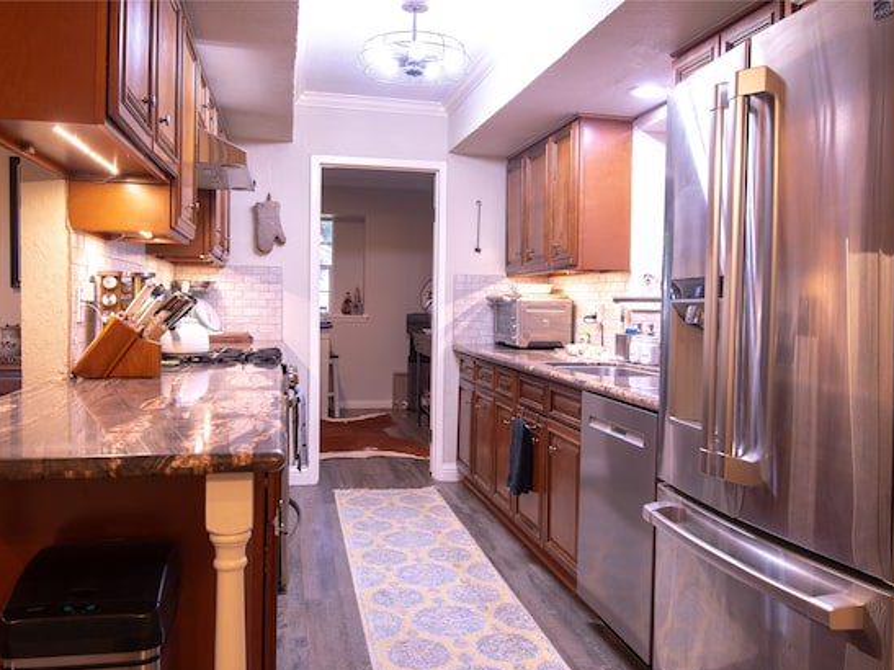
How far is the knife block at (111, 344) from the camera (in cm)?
252.5
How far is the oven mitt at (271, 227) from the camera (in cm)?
476.2
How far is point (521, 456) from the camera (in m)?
3.518
